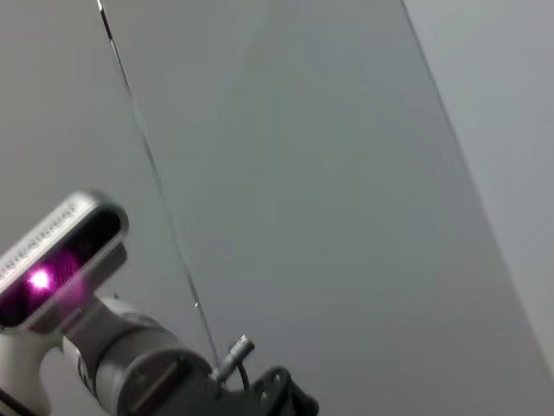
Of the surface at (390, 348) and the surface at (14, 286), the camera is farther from the surface at (390, 348).
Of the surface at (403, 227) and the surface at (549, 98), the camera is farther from the surface at (403, 227).
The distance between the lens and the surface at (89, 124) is 0.862 m.
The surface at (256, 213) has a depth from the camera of 0.873 m.
